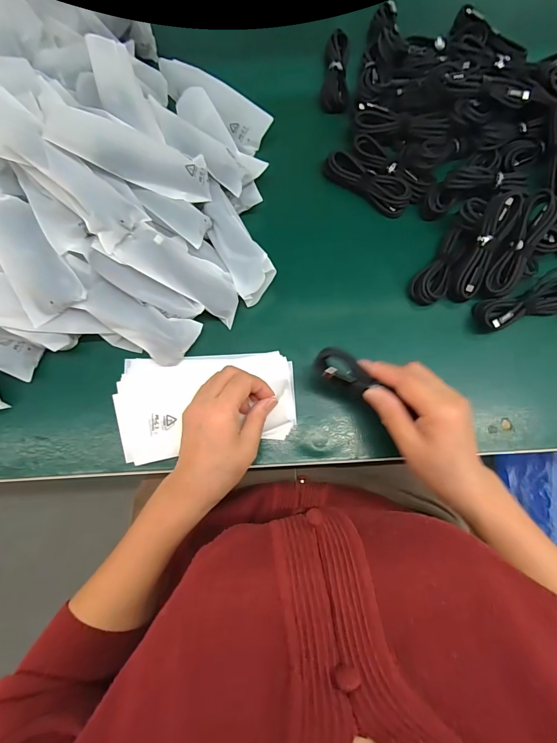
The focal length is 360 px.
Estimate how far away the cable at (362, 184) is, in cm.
42.3
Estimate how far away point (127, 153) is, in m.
0.34
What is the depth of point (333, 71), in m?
0.44
